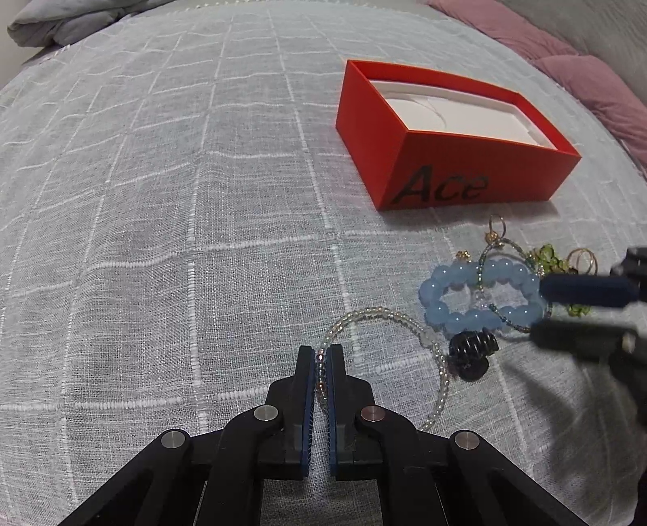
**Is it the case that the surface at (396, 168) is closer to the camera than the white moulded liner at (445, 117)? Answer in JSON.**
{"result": true}

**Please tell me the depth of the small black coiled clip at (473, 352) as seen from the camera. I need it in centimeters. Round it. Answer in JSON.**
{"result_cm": 11}

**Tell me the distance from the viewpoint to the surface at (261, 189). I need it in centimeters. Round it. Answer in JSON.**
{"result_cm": 15}

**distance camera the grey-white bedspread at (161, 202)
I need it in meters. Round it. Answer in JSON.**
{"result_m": 0.14}

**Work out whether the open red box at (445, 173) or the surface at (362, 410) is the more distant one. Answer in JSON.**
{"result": "open red box at (445, 173)"}

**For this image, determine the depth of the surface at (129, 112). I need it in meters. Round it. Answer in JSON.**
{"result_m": 0.17}

